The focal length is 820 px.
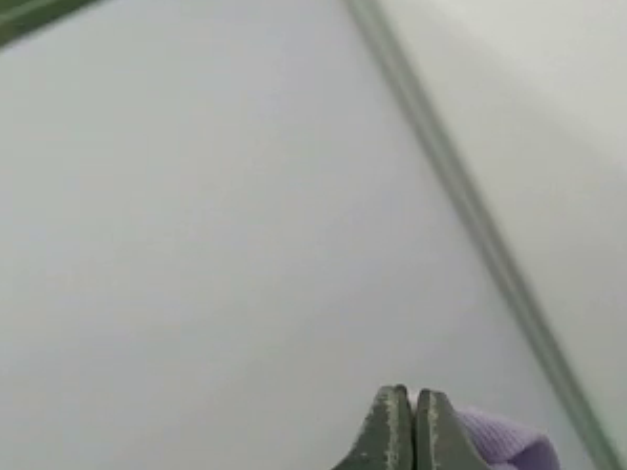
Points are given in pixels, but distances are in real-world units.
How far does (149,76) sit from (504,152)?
1.353 feet

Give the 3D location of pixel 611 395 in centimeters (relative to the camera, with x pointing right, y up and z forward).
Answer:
(40.7, -21.9, 107.2)

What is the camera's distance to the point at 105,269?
35.13 inches

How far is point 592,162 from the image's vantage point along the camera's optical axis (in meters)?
0.879

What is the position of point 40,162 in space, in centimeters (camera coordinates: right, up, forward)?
(-27.1, 7.1, 87.7)

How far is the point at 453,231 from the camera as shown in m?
1.070

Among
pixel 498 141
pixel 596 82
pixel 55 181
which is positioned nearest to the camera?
pixel 596 82

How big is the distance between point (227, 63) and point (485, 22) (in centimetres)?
29.4

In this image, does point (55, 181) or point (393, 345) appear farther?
point (393, 345)

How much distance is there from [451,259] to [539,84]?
0.899 ft

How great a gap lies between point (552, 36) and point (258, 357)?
0.473m

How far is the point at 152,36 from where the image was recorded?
3.071ft

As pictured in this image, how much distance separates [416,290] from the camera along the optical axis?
103.6 centimetres

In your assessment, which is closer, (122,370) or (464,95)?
(122,370)

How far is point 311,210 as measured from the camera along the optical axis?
990mm

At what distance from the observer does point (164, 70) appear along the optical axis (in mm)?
939

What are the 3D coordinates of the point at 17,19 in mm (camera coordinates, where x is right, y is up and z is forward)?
(-831, 606, 2513)

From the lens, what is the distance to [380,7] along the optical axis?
40.20 inches

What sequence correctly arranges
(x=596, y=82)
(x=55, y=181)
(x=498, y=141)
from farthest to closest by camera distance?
(x=498, y=141) → (x=55, y=181) → (x=596, y=82)

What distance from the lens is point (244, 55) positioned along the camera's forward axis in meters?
0.977

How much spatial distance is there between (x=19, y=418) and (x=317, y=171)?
0.422 metres

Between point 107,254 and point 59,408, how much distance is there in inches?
6.44

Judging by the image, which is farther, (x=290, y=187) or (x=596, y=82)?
(x=290, y=187)
